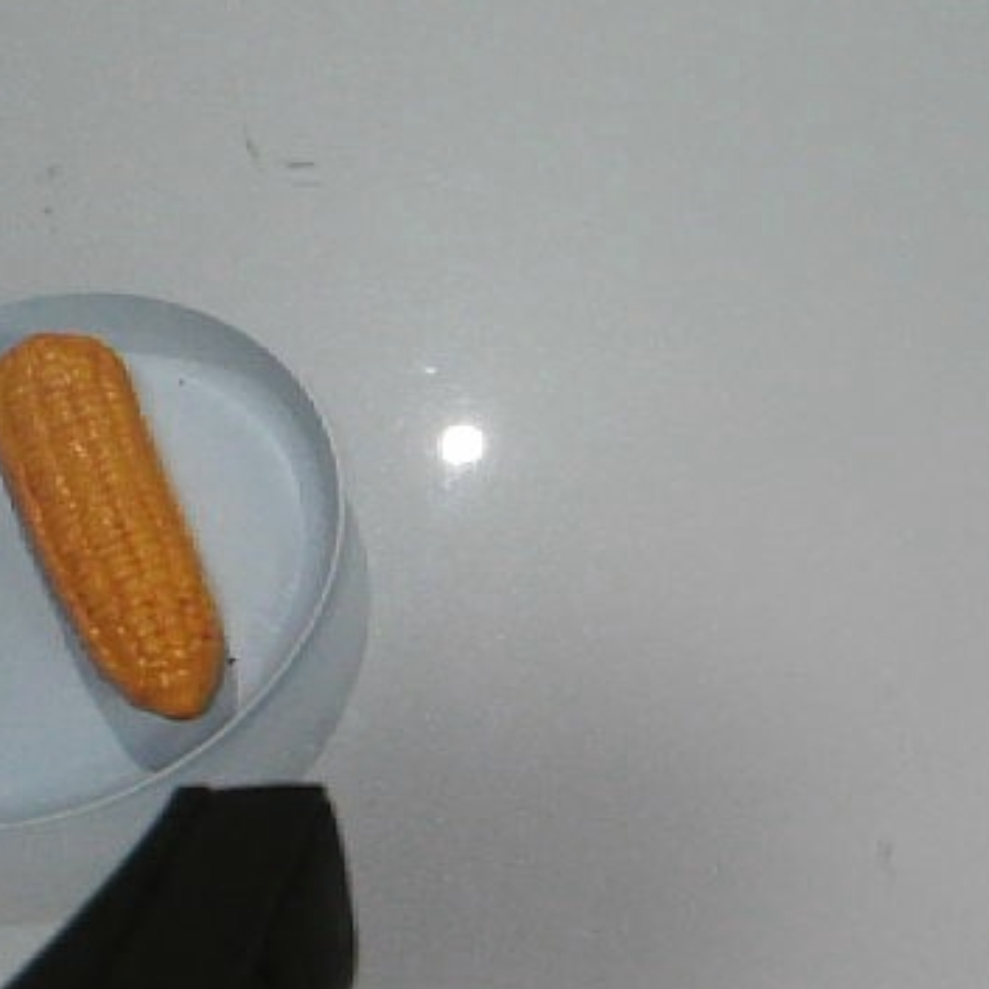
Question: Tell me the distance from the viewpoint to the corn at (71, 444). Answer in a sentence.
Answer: The corn at (71, 444) appears at a camera distance of 0.415 metres.

